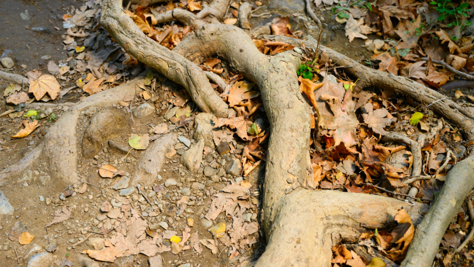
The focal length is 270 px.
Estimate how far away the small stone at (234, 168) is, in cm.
285.0
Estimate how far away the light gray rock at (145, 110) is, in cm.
339.1
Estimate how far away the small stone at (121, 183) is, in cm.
285.7
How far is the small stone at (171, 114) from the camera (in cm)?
338.1
